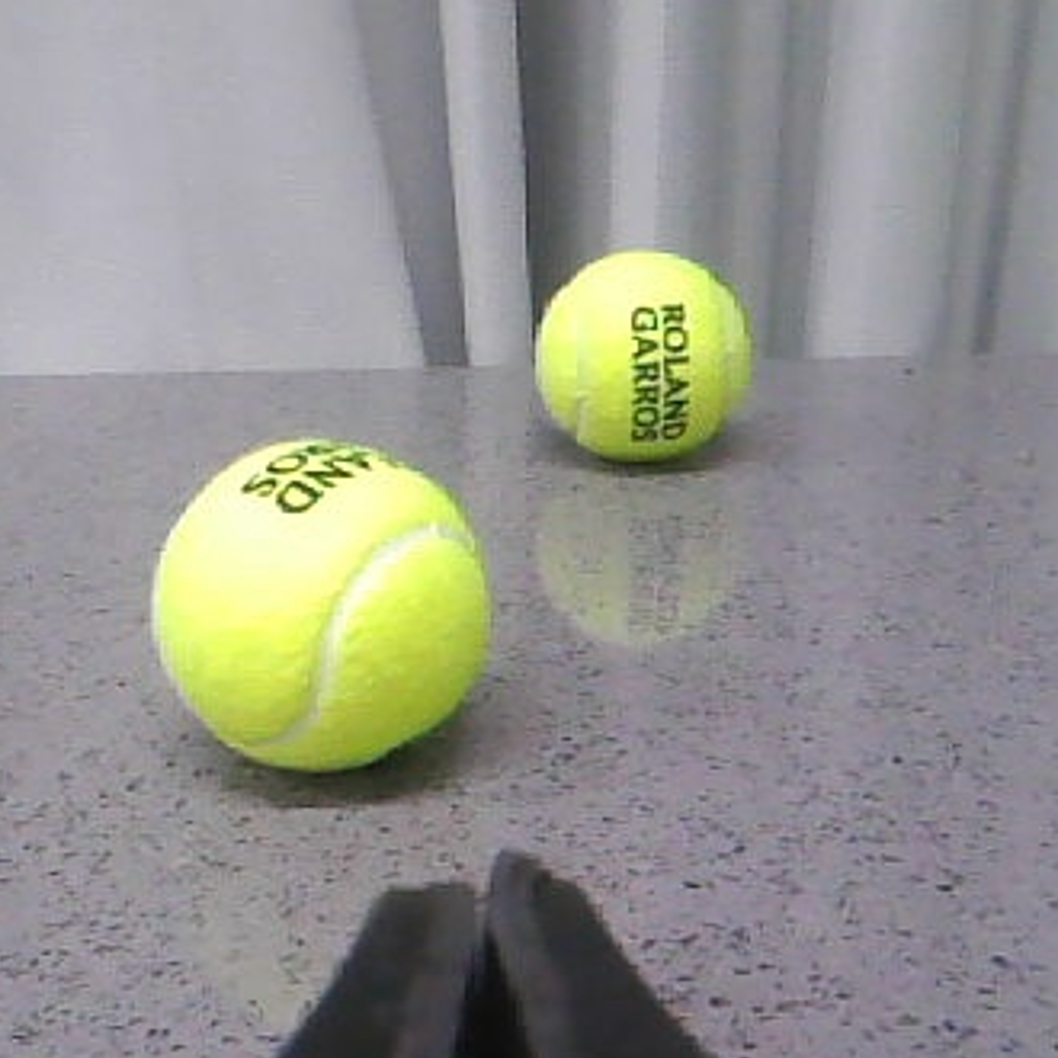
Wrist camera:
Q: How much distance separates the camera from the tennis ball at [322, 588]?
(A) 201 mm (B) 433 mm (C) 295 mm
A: (C) 295 mm
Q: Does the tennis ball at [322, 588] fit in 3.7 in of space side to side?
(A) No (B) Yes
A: (B) Yes
